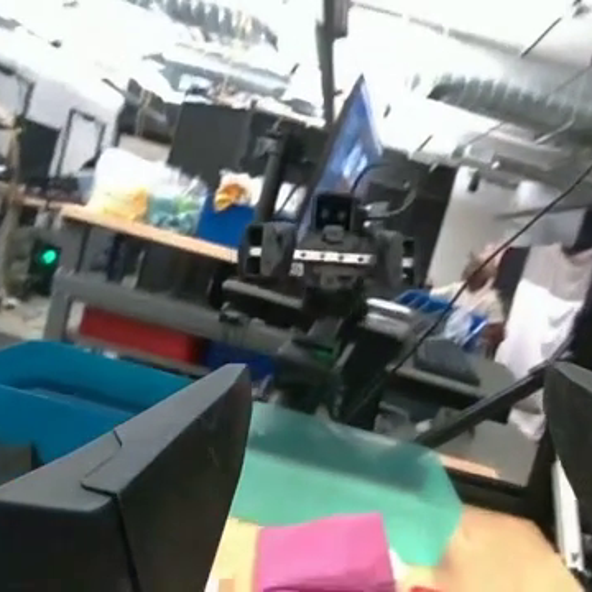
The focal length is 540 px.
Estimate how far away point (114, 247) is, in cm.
253.6
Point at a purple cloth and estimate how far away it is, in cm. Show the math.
Position in the image: (324, 556)
Edge pixels: (257, 552), (388, 552)
Apparent span = 388 - 257 = 131 px
Real span ~ 11.3 cm
Depth = focal length * real span / apparent span = 540 * 11.3 / 131 = 46.6 cm
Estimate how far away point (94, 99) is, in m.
5.051
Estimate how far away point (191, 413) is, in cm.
8.1
